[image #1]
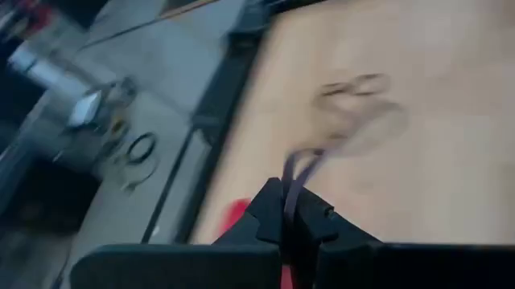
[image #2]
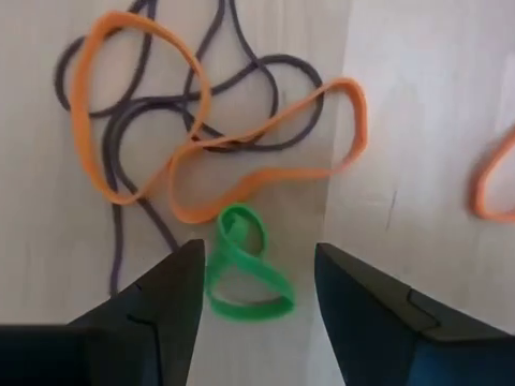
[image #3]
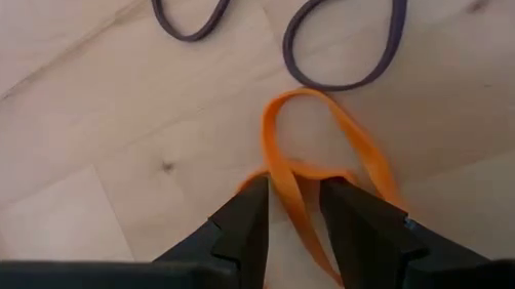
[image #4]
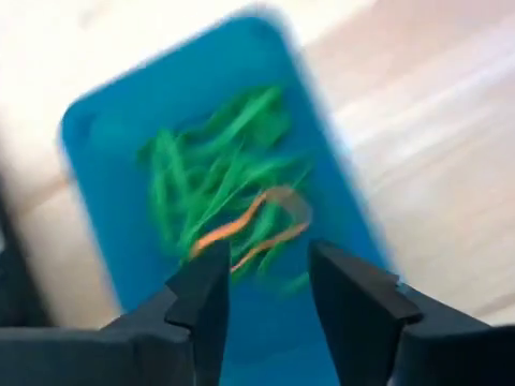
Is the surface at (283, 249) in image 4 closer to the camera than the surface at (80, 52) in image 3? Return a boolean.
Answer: false
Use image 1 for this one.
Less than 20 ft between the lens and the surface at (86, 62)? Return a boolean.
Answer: true
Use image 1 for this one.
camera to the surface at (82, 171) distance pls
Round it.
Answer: 7 ft
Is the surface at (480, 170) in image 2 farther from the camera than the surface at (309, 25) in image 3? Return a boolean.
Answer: true
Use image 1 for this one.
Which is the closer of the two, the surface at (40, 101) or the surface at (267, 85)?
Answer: the surface at (267, 85)
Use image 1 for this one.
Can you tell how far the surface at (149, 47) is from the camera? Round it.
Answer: 9 ft
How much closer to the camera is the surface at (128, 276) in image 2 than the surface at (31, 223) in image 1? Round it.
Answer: 6 ft
